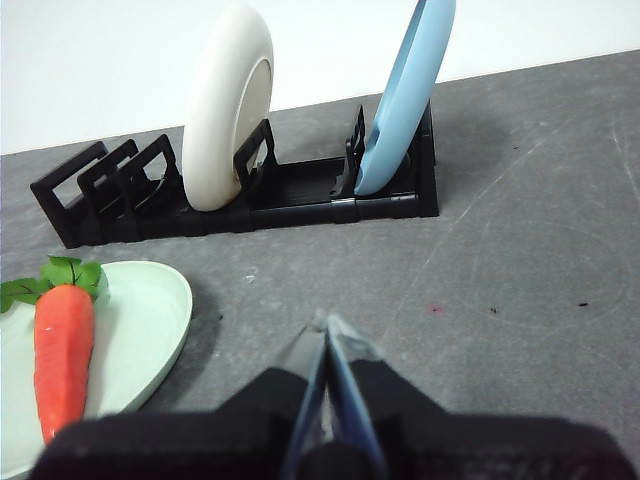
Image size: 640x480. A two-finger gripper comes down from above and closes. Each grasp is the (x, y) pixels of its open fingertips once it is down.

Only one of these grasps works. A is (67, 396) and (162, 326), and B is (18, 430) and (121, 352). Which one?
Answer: B

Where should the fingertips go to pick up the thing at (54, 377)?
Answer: [[31, 367], [110, 343]]

